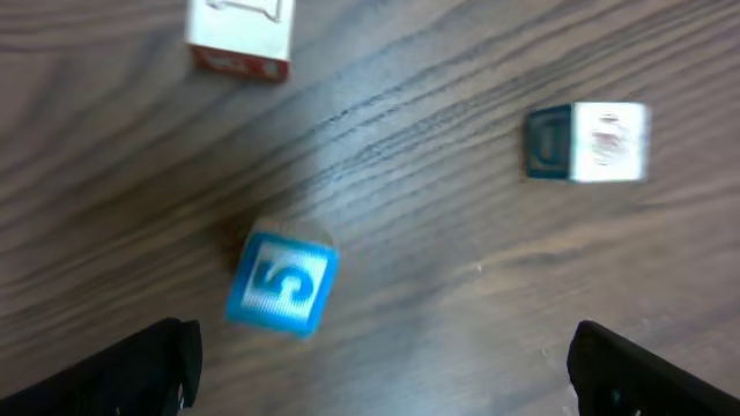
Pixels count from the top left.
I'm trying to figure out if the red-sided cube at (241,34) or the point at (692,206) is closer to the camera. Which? the red-sided cube at (241,34)
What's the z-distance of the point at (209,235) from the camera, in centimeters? ~14.0 centimeters
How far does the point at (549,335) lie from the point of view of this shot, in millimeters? ~179 millimeters
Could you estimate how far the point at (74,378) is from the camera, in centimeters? ~6.3 centimeters
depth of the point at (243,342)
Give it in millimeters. ~148 millimeters
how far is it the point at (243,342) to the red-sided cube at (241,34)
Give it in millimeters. ~111 millimeters
